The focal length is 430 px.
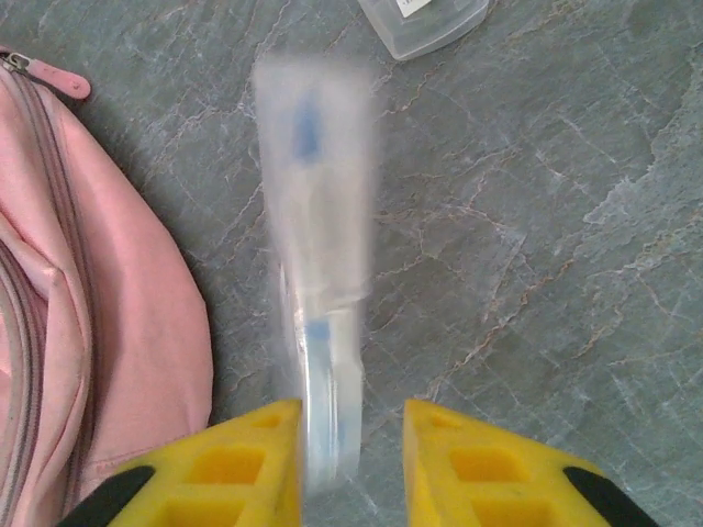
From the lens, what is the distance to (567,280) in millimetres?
155

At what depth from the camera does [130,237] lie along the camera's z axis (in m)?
0.202

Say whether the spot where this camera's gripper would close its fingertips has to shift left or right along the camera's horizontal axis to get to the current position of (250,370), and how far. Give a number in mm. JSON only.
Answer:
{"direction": "left", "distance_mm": 51}

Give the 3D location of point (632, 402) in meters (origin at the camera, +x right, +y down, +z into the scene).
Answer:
(0.095, 0.049, 0.146)

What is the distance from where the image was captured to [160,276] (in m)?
0.201

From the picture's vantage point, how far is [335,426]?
183mm

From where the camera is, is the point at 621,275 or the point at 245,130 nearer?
the point at 621,275

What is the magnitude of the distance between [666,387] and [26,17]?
0.412m

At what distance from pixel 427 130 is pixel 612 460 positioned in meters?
0.140

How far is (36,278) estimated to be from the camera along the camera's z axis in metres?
0.177

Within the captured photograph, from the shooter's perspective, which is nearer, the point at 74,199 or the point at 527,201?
the point at 527,201

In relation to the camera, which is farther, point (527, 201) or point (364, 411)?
point (364, 411)

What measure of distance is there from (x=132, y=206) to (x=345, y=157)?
0.109 meters

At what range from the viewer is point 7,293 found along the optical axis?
172 mm

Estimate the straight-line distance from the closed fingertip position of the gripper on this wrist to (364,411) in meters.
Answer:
0.095

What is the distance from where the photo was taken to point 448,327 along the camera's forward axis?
6.74 inches

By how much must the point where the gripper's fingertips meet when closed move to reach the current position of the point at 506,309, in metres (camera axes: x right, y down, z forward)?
(0.057, -0.016, 0.070)

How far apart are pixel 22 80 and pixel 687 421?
328 mm

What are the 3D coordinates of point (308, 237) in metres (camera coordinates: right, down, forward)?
(-0.021, -0.010, 0.189)

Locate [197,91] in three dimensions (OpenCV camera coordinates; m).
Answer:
(-0.084, -0.089, 0.227)

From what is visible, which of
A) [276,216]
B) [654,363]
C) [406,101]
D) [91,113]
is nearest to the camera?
[654,363]

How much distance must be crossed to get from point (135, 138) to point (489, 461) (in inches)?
9.82

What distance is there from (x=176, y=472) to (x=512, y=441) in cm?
5.3

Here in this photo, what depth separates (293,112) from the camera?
0.195m

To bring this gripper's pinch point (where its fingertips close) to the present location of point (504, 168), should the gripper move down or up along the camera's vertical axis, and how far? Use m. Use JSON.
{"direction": "up", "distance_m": 0.070}

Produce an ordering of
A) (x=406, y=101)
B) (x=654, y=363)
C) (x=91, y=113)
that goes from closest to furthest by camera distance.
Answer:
1. (x=654, y=363)
2. (x=406, y=101)
3. (x=91, y=113)

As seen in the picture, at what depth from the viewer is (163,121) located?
0.236 metres
